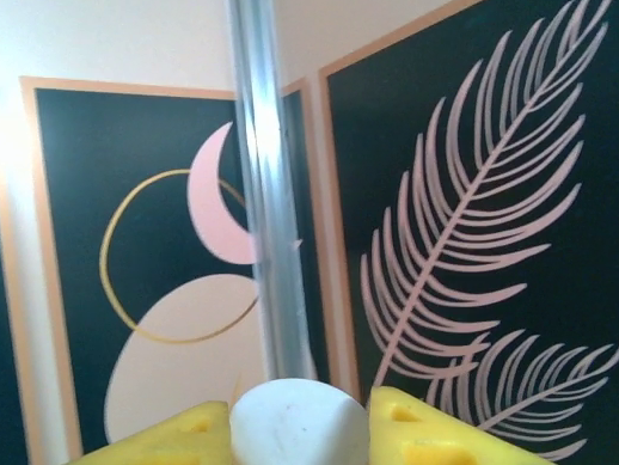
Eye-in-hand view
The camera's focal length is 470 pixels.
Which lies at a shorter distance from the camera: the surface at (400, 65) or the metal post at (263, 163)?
surface at (400, 65)
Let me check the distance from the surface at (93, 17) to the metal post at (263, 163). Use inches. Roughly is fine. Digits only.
9
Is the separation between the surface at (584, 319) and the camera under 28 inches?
Yep
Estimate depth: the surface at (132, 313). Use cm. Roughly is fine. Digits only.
46
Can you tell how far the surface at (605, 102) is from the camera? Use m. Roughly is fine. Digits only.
0.29
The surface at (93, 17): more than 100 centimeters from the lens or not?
Nope
